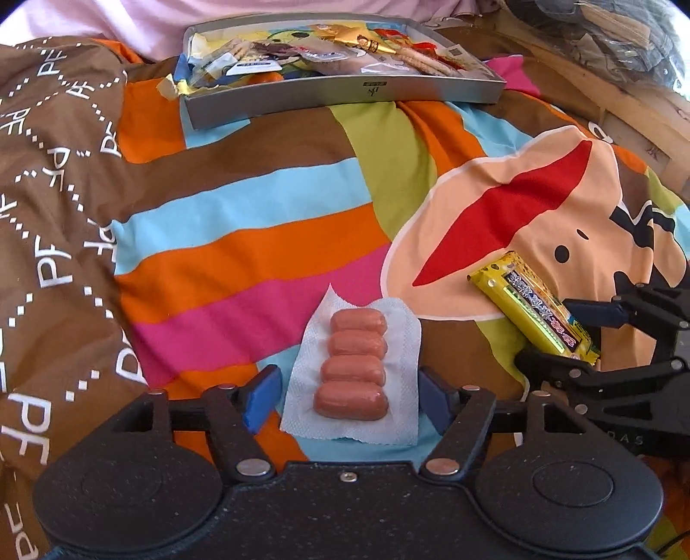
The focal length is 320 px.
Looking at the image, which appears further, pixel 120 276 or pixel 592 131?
pixel 592 131

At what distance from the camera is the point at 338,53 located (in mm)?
241

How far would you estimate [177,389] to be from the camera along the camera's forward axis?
141mm

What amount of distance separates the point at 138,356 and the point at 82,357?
0.034 m

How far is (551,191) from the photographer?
254 millimetres

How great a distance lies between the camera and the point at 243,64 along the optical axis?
0.211 meters

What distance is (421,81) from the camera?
260 millimetres

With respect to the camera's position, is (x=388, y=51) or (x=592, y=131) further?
(x=592, y=131)

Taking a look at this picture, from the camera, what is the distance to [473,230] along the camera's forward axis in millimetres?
250

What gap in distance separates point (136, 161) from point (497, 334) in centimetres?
30.9

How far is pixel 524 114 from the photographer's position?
0.298m

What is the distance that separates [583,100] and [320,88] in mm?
430

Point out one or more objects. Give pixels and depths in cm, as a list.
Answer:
- shallow grey box (345,92): 25.3 cm
- yellow bar (535,306): 18.4 cm

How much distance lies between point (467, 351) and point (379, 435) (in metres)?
0.073

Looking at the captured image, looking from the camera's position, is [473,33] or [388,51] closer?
[388,51]

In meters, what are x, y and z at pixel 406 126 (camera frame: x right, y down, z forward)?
(0.056, -0.163, 0.274)

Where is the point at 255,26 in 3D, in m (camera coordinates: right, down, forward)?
(-0.135, -0.390, 0.328)

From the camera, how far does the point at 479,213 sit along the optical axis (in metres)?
0.262
